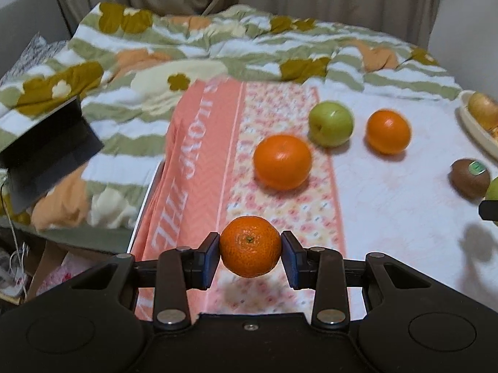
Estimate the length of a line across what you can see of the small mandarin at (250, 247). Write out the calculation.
Physical span ≈ 3.2 cm
Edge pixels: (250, 215), (250, 278)
Span in the image = 278 − 215 = 63 px
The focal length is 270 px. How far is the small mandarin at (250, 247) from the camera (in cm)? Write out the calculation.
Distance from the camera = focal length × physical span / span in the image = 270 × 3.2 / 63 = 13.7 cm
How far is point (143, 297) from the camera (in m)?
0.160
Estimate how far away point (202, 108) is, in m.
0.343
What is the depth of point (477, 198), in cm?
26.1
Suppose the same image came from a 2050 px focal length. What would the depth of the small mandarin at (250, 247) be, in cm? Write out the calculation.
Distance from the camera = focal length × physical span / span in the image = 2050 × 3.2 / 63 = 104.1 cm
